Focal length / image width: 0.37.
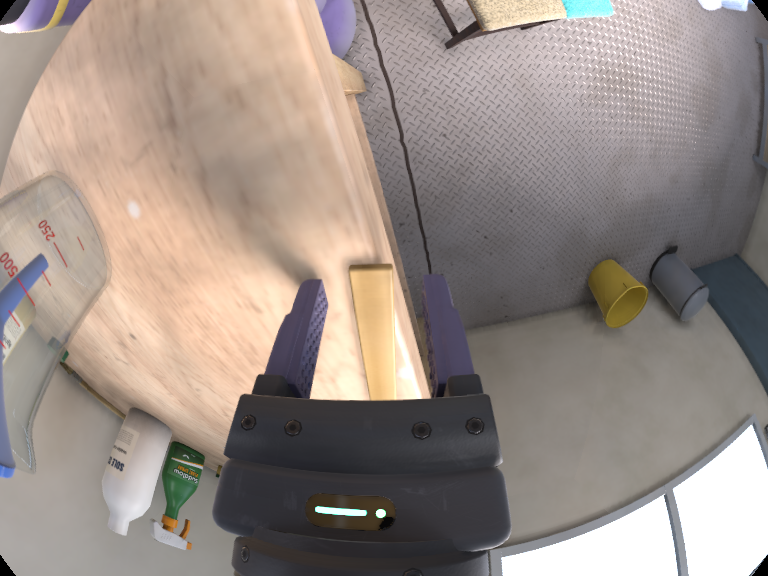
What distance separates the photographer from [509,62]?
2.144 feet

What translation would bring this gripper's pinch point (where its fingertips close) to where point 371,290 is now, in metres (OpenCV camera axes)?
(-0.001, 0.000, -0.001)

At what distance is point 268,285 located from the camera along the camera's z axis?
135mm

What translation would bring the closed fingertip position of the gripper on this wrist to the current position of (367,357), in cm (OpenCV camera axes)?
(-0.5, 4.0, 3.3)

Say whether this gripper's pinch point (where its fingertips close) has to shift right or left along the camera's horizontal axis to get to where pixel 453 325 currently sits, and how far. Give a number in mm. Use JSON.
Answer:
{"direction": "right", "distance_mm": 30}

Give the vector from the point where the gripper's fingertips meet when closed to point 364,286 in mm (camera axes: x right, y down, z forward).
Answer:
(-4, -2, -2)

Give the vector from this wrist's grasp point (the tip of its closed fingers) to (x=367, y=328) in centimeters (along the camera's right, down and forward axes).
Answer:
(-0.4, 2.0, 1.6)

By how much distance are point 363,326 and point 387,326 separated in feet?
0.04

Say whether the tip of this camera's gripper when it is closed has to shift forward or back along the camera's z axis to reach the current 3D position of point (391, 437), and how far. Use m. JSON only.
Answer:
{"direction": "back", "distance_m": 0.071}

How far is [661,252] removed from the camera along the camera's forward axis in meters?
1.08

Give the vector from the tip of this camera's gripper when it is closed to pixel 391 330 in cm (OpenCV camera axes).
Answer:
(0.9, 2.1, 1.7)

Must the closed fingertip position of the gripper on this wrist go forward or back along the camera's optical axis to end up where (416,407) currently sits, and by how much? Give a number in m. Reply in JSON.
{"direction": "back", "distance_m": 0.065}

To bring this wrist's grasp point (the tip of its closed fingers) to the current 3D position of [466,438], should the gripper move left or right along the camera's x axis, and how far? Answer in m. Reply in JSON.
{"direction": "right", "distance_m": 0.024}

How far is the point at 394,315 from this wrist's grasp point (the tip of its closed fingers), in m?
0.02

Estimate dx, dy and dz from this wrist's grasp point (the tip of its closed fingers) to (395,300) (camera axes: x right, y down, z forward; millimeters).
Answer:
(11, 6, 24)

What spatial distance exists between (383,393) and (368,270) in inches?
4.24

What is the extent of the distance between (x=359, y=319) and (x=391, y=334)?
2.0 centimetres

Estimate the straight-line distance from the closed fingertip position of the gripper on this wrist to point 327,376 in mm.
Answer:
90

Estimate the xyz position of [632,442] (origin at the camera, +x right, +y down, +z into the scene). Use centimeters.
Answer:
(103.6, 64.4, 71.9)

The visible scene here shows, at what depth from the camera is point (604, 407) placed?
89.1 centimetres
